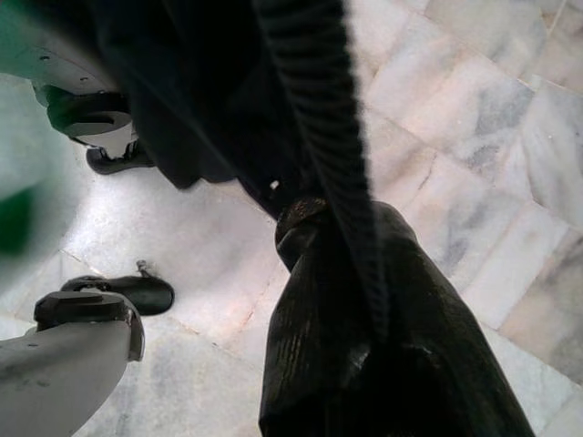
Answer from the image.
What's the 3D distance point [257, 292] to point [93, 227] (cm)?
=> About 32.3 centimeters.
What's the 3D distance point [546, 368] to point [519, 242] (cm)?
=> About 28.8 centimeters.
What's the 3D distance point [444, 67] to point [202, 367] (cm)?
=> About 81.7 centimeters.
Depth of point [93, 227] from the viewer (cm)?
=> About 65.8 centimeters.
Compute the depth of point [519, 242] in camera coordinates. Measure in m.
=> About 0.833 meters.
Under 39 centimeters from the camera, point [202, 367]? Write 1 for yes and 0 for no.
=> 0
